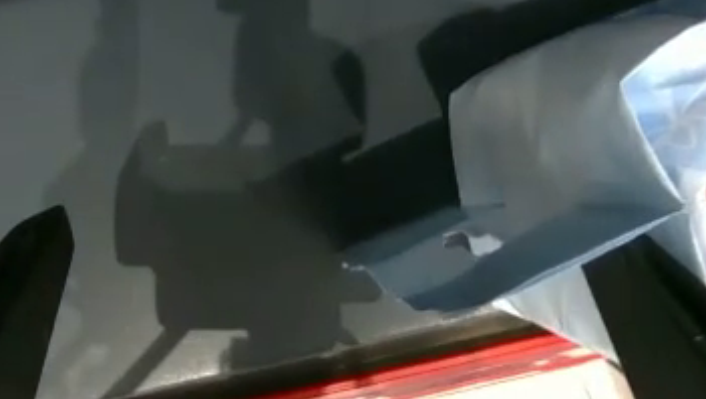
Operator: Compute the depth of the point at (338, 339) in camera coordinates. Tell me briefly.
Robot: In this image, the depth of the point at (338, 339) is roughly 8.2 in.
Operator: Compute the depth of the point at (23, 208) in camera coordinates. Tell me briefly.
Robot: In this image, the depth of the point at (23, 208) is roughly 7.9 in.
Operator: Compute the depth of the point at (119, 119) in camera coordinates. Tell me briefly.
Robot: In this image, the depth of the point at (119, 119) is roughly 8.1 in.
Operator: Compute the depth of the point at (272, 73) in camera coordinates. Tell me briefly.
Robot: In this image, the depth of the point at (272, 73) is roughly 8.3 in.
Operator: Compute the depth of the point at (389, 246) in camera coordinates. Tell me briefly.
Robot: In this image, the depth of the point at (389, 246) is roughly 7.6 in.
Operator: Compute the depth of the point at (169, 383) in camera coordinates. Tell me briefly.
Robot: In this image, the depth of the point at (169, 383) is roughly 7.9 in.
